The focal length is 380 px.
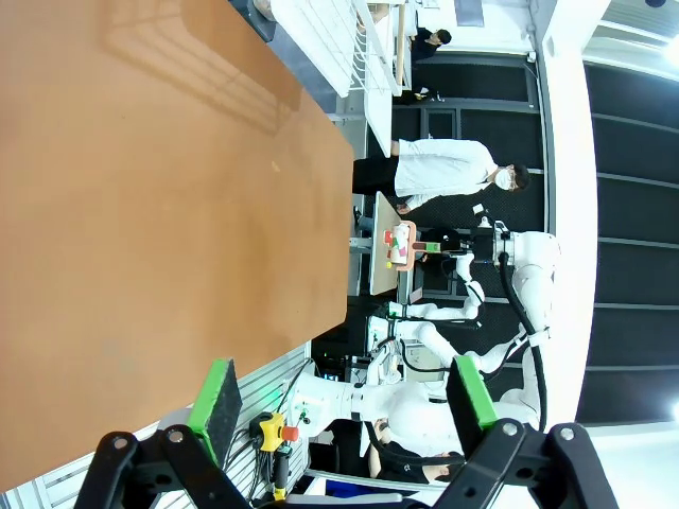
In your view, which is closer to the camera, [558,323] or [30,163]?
[30,163]

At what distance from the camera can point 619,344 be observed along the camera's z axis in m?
2.679

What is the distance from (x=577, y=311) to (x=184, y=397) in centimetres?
316.4

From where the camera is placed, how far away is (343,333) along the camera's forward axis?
6.763 ft

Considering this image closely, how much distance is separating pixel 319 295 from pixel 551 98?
3002 mm

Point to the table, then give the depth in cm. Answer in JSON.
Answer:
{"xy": [159, 213], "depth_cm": 41.1}

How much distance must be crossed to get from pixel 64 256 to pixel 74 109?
134 millimetres

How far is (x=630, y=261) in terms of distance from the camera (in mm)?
2663

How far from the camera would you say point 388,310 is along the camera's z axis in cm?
219.8

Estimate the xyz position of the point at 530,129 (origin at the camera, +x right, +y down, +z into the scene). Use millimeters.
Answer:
(1720, -1169, 3023)

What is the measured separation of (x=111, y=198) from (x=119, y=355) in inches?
6.41

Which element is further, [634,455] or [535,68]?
[535,68]

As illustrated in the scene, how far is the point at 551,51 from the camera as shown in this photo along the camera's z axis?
2772 mm

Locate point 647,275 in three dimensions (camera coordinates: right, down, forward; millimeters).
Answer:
(2719, 132, 2615)

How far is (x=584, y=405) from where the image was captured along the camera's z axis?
108.13 inches

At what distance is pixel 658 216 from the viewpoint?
258.7cm

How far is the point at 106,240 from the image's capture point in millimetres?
333

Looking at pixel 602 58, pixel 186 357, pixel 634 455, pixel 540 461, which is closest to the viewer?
pixel 540 461
